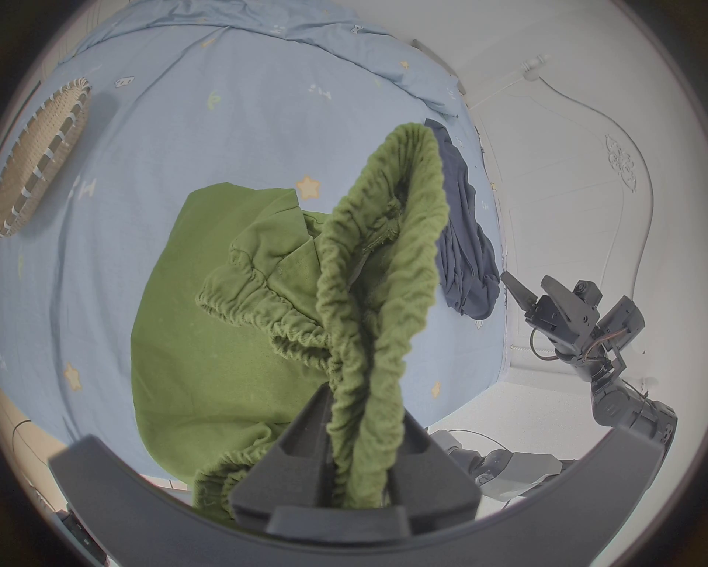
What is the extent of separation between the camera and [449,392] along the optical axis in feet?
1.26

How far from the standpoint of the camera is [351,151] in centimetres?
29.8

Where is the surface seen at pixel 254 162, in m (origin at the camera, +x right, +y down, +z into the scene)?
(-0.135, -0.165, 0.216)

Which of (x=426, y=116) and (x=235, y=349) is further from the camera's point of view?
(x=426, y=116)

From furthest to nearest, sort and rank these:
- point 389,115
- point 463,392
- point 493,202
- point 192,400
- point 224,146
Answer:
point 493,202 → point 463,392 → point 389,115 → point 224,146 → point 192,400

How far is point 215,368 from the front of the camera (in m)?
0.16

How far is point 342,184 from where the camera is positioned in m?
0.28

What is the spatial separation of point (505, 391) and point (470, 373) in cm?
32.9

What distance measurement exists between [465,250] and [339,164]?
0.33 m

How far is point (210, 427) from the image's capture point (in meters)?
0.14

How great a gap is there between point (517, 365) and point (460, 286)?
50.2 cm

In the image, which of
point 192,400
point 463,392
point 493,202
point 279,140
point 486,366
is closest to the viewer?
point 192,400

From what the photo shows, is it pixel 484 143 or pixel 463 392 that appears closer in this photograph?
pixel 463 392

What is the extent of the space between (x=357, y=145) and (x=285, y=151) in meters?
0.14

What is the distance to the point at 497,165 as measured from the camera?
642mm

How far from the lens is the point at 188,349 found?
0.15 m

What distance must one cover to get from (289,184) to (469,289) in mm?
397

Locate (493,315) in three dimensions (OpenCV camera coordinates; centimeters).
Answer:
(44.9, 10.2, 52.5)

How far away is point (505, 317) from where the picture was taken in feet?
1.90

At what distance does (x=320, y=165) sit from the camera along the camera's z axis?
0.871 feet

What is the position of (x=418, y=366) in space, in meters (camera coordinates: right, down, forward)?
(0.122, 0.156, 0.335)

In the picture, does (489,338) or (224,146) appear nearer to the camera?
(224,146)

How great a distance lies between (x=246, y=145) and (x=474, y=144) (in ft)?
2.84
